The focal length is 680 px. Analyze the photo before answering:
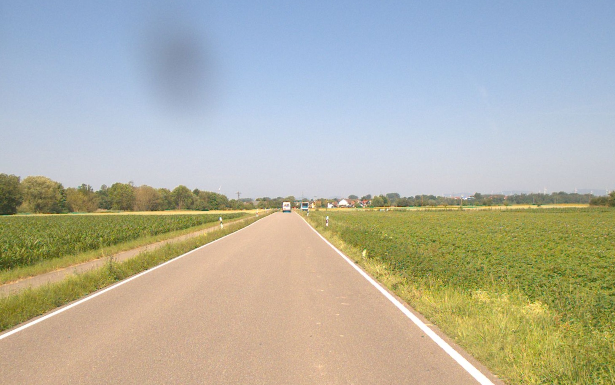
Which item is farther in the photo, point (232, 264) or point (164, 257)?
point (164, 257)

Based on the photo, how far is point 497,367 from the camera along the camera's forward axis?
6.65m

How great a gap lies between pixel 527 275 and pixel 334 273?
4522 millimetres

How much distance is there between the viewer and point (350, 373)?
20.6 feet

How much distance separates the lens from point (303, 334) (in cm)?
816

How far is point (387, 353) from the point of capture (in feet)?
23.6

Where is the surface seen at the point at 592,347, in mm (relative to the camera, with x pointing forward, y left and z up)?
(6172, -2589, -1342)

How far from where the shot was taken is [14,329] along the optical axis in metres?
9.60

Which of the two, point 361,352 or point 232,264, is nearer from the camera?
point 361,352

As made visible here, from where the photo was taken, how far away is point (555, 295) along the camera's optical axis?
1025cm

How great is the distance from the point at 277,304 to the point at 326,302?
843 mm

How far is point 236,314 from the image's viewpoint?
9754 mm

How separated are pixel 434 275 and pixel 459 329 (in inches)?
155

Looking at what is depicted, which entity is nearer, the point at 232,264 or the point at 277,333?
the point at 277,333

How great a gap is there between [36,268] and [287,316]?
1465 cm

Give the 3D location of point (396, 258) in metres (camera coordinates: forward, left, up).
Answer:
(15.12, -1.98, -1.40)

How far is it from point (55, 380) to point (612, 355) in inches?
193

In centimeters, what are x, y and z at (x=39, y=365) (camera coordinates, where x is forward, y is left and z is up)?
(695, 275, -169)

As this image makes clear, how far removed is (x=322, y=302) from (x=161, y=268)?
30.6ft

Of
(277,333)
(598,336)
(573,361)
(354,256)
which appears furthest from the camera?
(354,256)

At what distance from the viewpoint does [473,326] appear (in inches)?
323

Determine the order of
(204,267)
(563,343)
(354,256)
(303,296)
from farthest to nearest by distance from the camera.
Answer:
1. (354,256)
2. (204,267)
3. (303,296)
4. (563,343)

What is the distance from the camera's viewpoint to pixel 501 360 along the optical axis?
669cm
